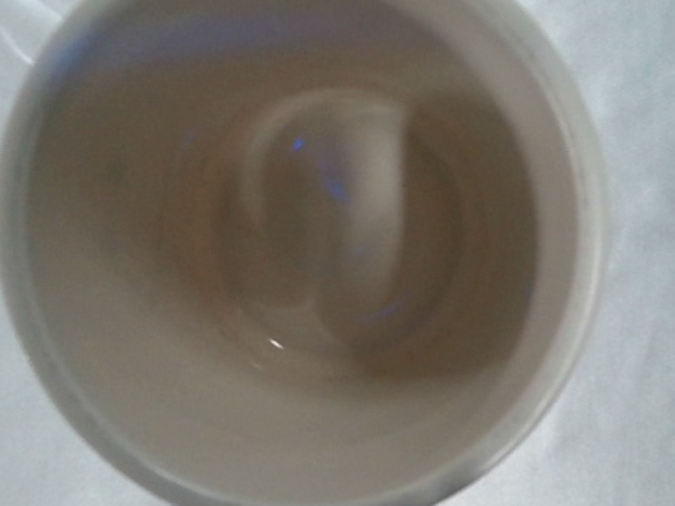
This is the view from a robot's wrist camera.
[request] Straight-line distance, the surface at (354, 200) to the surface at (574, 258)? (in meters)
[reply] The distance is about 0.067 meters.
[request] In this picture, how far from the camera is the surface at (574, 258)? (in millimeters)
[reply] The depth is 166 millimeters.
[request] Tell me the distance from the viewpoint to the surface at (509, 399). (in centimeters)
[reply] Its depth is about 10.5 centimeters.
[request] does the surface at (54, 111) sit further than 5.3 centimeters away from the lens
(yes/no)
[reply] yes
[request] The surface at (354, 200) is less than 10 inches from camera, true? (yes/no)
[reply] yes
